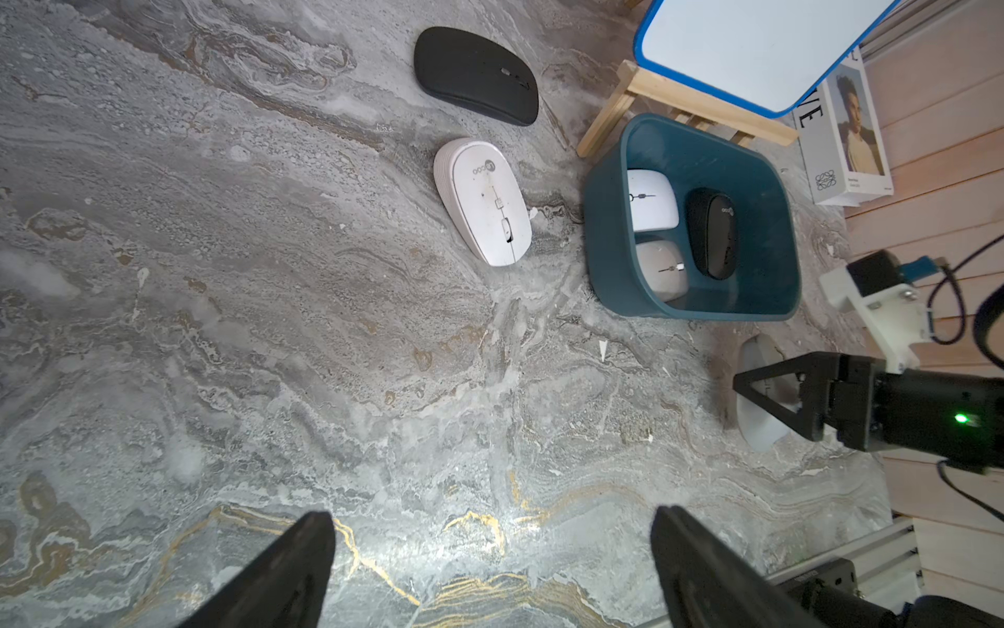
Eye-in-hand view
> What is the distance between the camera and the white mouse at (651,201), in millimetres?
It's 331mm away.
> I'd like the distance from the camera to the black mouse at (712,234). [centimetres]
Depth: 37.2cm.
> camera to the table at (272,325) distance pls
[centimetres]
21.4cm or so.
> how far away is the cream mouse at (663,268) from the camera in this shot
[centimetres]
Roughly 32.8cm.
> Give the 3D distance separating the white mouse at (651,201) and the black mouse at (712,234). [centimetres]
Straight line: 9.5cm.
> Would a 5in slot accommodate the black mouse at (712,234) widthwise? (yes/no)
yes
